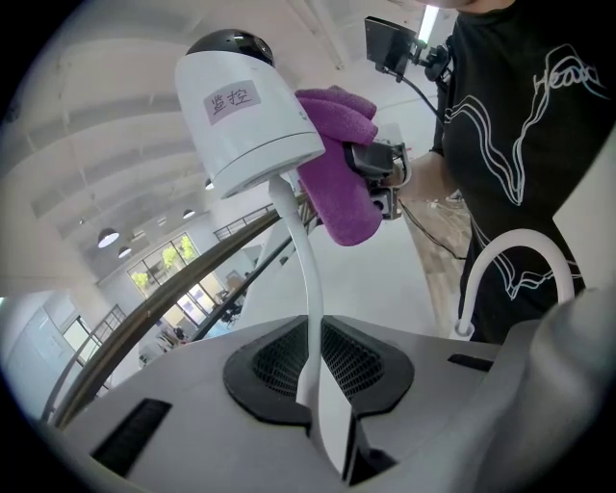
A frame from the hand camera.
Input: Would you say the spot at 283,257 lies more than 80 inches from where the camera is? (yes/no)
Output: yes
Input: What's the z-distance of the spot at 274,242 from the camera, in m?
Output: 2.951 metres
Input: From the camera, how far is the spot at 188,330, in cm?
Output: 554.8 centimetres
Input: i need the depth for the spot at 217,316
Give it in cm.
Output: 50.2 centimetres
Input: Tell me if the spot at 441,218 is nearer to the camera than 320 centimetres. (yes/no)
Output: yes
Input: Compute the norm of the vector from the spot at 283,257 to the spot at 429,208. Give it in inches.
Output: 124.2 inches
